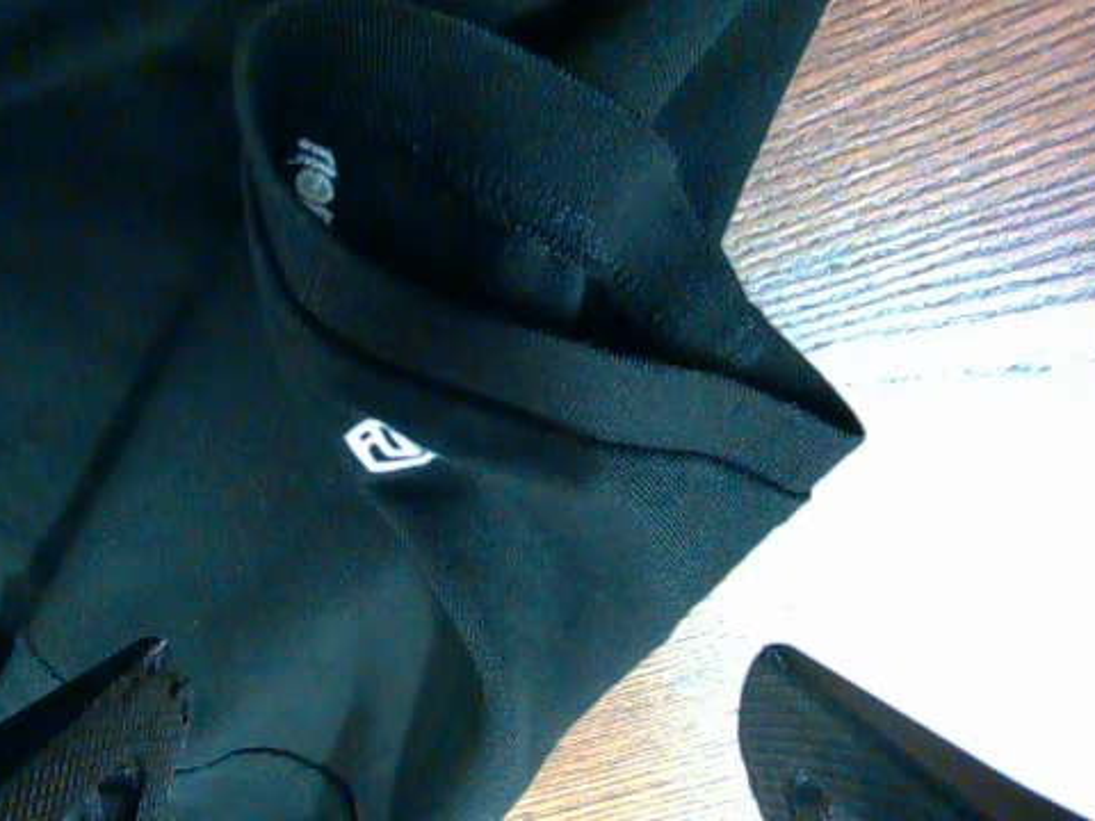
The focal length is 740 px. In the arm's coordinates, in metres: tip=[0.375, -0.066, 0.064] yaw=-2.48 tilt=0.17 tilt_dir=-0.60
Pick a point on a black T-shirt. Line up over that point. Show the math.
Black T-shirt: pixel (445, 482)
Where the gripper would land: (472, 545)
Error right in the picture ≈ -0.005 m
Error up in the picture ≈ 0.011 m
Picture right, in the arm's axes = (cos(yaw), sin(yaw)) = (cos(-2.48), sin(-2.48)) = (-0.789, -0.614)
Picture up, in the arm's axes = (-sin(yaw), cos(yaw)) = (0.614, -0.789)
Move = error right × picture right + error up × picture up = -0.005 × (-0.789, -0.614) + 0.011 × (0.614, -0.789) = (0.011, -0.006) m
Goal = tip + move = (0.375, -0.066) + (0.011, -0.006) = (0.386, -0.072) m
Distance to move = √(0.011² + (-0.006)²) = 0.013 m
Lined up before the move (within 0.02 m)? 0.013 < 0.02, so yes
